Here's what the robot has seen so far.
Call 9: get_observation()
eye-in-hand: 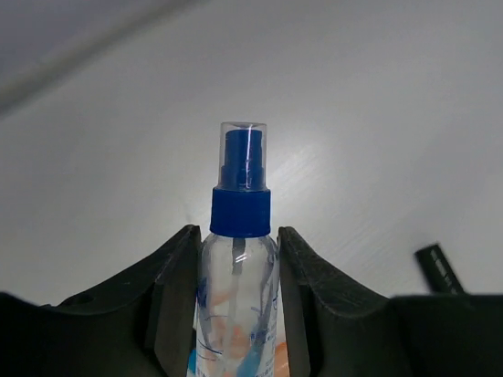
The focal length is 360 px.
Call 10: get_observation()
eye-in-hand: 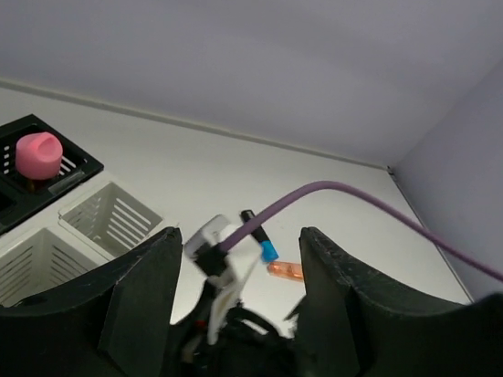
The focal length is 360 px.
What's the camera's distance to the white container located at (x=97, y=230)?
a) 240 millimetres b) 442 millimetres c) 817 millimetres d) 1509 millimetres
b) 442 millimetres
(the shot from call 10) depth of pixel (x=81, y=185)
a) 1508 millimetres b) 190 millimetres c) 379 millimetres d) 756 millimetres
c) 379 millimetres
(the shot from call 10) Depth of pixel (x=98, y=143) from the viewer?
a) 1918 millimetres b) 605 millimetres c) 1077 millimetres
b) 605 millimetres
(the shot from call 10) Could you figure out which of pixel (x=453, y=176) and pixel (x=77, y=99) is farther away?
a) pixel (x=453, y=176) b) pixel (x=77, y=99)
a) pixel (x=453, y=176)
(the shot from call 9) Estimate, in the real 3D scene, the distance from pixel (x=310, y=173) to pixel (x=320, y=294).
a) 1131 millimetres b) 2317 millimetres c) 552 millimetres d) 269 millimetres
d) 269 millimetres
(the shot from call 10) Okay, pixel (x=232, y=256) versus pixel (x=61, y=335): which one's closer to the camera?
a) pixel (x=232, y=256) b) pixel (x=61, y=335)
b) pixel (x=61, y=335)
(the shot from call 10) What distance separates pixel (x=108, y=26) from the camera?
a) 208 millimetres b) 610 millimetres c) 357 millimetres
b) 610 millimetres
